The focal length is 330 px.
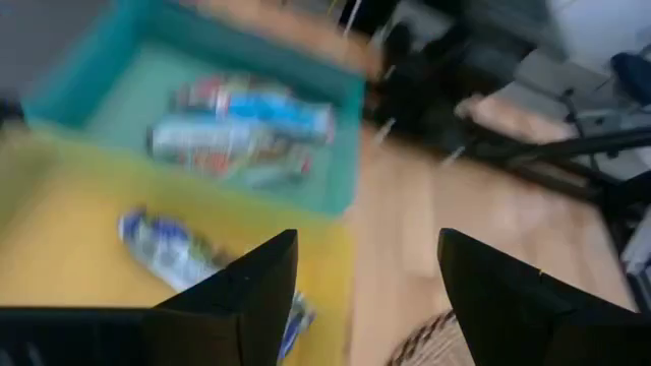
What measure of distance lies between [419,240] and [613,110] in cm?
309.2

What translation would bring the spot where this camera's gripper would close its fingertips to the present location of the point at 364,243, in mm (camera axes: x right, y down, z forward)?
(27, 39, 226)

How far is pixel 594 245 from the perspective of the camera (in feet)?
1.58

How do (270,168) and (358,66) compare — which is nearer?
(270,168)

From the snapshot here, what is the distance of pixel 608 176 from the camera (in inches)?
21.06

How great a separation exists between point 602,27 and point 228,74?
3.54 m

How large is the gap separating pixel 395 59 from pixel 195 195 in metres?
0.33

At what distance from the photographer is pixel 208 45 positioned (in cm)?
36.1

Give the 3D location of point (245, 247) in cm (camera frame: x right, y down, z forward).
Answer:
(-7.2, 5.3, 28.7)

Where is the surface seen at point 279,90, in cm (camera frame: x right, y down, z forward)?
(-5.5, -10.6, 36.5)

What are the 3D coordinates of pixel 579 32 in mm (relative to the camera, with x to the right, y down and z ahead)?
(2145, -1324, 2788)

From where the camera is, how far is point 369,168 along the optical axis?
387 millimetres

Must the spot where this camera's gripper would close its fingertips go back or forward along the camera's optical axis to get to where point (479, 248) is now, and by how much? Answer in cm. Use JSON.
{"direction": "back", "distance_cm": 2.4}

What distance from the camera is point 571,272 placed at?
433mm

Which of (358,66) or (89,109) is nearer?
(89,109)

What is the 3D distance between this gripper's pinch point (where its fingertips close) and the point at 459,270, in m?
0.03

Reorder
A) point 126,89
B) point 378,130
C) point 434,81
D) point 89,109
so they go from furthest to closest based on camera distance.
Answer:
1. point 378,130
2. point 434,81
3. point 126,89
4. point 89,109

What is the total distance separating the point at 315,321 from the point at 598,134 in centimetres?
43.7

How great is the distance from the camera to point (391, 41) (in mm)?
491

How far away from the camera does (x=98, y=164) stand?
25.9 cm

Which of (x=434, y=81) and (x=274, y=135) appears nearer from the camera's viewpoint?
(x=274, y=135)

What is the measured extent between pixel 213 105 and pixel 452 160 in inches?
12.36

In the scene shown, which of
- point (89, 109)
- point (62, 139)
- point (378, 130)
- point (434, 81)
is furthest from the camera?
point (378, 130)

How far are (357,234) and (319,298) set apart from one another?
84mm

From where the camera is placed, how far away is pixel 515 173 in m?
0.49

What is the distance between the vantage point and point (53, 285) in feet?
0.74

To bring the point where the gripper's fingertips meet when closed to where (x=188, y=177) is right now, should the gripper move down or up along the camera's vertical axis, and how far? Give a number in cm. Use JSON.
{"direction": "up", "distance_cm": 2.7}
